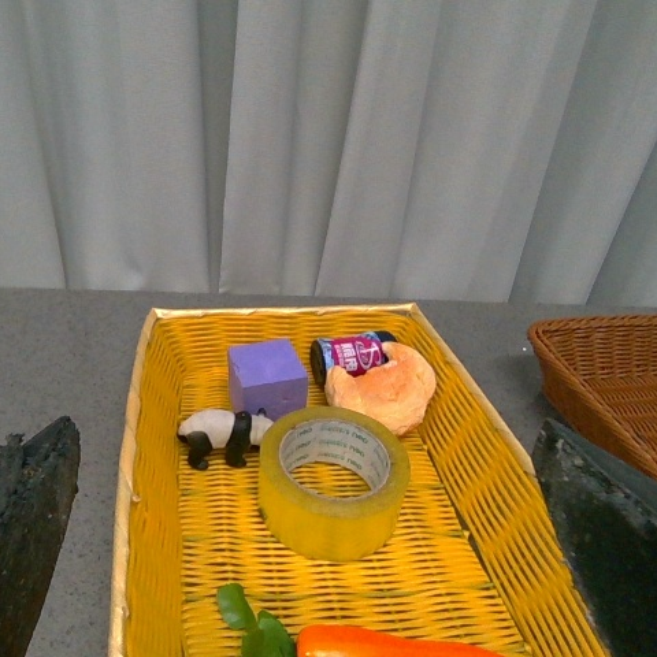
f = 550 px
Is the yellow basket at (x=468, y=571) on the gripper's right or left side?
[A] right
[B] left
A
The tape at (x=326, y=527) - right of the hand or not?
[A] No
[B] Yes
B
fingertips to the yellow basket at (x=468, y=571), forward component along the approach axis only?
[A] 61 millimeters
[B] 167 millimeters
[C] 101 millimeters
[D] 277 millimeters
B
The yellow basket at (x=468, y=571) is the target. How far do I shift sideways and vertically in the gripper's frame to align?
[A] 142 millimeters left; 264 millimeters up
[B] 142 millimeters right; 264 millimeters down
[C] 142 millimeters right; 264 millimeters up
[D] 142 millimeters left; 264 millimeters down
B
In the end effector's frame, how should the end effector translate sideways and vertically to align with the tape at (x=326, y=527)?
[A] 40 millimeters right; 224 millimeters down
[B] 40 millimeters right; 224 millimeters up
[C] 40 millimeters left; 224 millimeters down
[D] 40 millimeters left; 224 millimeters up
A
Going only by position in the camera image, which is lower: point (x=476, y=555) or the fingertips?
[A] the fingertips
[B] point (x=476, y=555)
B
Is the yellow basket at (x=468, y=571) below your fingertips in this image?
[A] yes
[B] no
A
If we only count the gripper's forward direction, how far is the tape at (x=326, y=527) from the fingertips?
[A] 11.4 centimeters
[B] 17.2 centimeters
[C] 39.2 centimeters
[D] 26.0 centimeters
B
